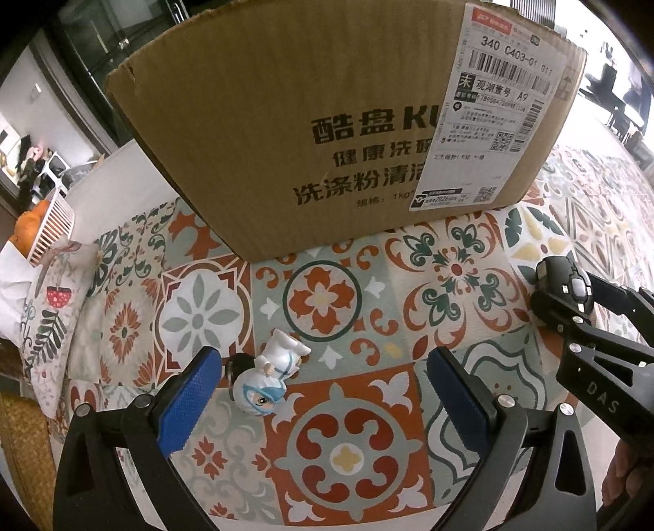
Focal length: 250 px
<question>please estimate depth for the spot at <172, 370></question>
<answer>Roughly 15.4 cm.</answer>
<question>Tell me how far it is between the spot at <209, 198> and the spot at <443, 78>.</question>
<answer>Roughly 12.0 cm.</answer>
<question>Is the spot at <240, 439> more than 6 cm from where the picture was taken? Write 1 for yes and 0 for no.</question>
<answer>1</answer>
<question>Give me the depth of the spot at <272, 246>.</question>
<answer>Roughly 16.3 cm.</answer>
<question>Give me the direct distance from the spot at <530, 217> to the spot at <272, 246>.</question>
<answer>Roughly 21.3 cm.</answer>
